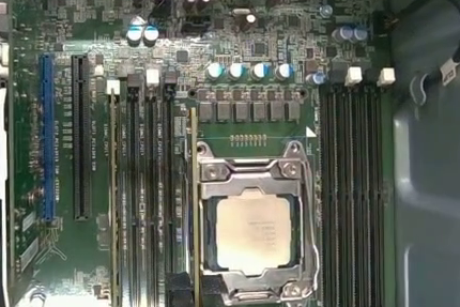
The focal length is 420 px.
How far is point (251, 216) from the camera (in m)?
0.239
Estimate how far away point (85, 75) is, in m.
0.231
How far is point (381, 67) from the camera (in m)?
0.256
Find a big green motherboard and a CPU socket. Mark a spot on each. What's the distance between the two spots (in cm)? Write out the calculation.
Big green motherboard: pixel (67, 149), depth ≈ 23.6 cm
CPU socket: pixel (256, 200), depth ≈ 24.0 cm
Gap across the image ≈ 11.0 cm
Depth gap = 24.0 - 23.6 = 0.4 cm
Distance = √(gap across the image² + depth gap²) = √(11.0² + 0.4²) = 11.0 cm
